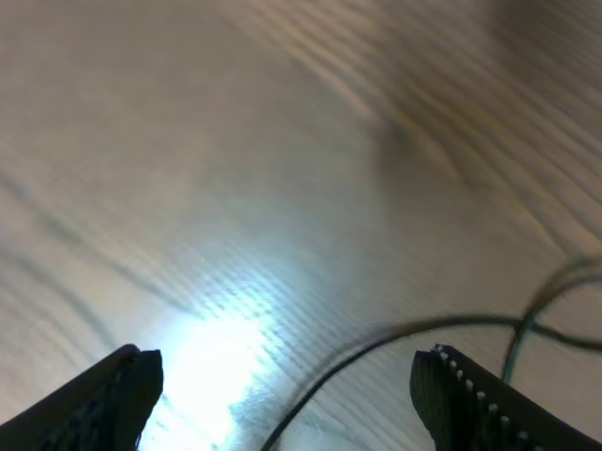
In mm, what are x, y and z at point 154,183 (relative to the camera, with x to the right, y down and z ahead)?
(-106, -30, 292)

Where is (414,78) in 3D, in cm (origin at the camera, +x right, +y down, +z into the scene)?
(7.4, -9.7, 26.9)

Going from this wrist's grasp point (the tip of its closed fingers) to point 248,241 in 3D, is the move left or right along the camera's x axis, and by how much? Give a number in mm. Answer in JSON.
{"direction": "left", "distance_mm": 33}

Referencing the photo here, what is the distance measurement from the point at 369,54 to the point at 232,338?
8.56 inches

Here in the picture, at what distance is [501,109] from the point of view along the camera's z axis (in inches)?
10.40

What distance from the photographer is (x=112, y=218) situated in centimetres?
29.7

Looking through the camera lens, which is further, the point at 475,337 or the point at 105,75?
the point at 105,75

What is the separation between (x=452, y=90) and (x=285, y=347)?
0.21 meters

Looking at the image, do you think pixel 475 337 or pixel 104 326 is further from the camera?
pixel 104 326

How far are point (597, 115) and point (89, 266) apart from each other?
1.184 ft

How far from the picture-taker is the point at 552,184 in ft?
0.86

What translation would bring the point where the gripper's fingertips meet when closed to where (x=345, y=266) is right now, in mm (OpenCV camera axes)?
(34, -6, 184)

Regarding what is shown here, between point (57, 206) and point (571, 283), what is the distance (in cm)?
36.3

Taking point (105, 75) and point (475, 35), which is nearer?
point (475, 35)

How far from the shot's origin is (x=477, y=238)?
0.27 m

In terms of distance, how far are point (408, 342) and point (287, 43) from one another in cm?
21.9

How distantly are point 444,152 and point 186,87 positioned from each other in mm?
183

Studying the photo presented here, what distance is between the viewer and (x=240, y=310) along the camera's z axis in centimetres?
28.9

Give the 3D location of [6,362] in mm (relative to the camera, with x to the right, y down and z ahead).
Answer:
(-233, 109, 312)

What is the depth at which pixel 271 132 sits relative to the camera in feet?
0.92

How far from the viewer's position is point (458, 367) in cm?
8.4

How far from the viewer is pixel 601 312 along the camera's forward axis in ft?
0.86

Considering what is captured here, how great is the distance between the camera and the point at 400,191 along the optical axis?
273mm

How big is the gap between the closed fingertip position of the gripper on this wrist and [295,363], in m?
0.20

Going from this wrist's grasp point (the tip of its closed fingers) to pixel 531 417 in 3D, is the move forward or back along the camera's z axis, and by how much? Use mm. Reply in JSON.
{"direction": "back", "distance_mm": 31}
